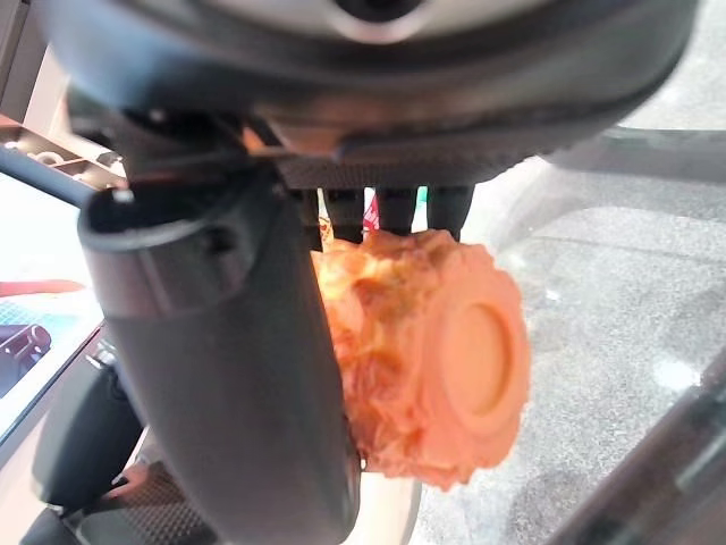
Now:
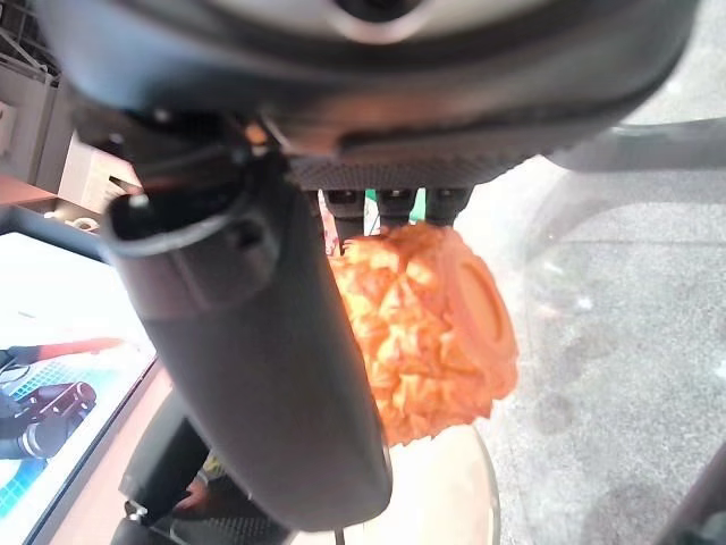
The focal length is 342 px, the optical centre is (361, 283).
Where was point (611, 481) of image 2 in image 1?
[543, 467]
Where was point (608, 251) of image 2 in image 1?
[575, 250]
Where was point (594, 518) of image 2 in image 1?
[523, 498]
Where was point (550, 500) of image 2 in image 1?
[486, 477]
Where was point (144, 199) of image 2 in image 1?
on the gripper
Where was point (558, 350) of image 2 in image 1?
hidden
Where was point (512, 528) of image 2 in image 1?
[447, 500]
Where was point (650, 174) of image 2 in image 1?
[626, 179]
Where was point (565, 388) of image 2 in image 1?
hidden
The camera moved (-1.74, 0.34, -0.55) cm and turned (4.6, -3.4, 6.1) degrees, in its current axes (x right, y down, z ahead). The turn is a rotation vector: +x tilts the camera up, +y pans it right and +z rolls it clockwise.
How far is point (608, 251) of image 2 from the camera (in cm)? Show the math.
Same point in image 1: (575, 250)
Lens distortion: small
Corrected for the turn = (575, 250) rotated by (-4.6, 3.4, -6.1) degrees = (599, 252)
Disparity in x = 599 - 608 = -9 px, too small to triangulate
Depth ≈ 52.7 cm
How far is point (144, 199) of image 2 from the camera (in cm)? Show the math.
Same point in image 1: it moves with the camera, so can't triangulate
Depth ≈ 4.6 cm
